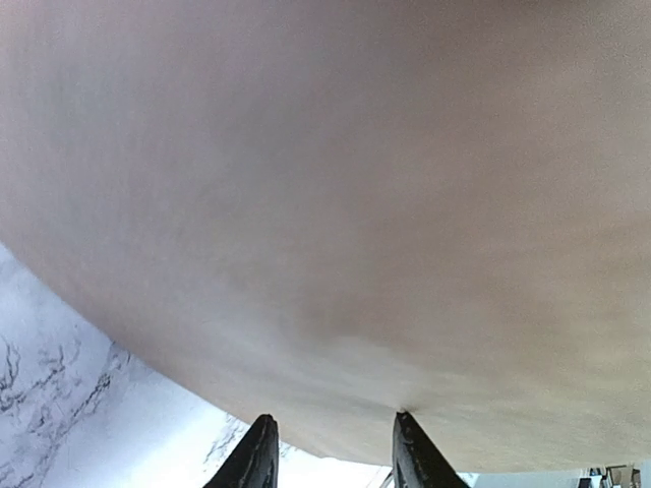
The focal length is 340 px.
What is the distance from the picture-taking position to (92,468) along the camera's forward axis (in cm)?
12.5

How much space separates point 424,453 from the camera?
6.8cm

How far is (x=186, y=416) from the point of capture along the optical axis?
16.8cm

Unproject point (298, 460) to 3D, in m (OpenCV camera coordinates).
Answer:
(-0.022, 0.136, 0.195)

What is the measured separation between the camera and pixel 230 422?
18.1 centimetres

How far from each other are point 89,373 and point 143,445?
49 millimetres

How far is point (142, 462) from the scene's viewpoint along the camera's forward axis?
0.143 metres

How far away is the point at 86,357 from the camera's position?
147 mm

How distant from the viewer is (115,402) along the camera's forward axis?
0.148 meters

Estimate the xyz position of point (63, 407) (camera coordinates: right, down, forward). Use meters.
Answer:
(-0.141, 0.082, 0.129)

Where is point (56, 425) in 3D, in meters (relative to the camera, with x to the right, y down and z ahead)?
(-0.144, 0.091, 0.123)

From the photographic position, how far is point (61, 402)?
12.9cm

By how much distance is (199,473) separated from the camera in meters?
0.159

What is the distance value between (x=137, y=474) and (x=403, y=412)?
15.4 cm
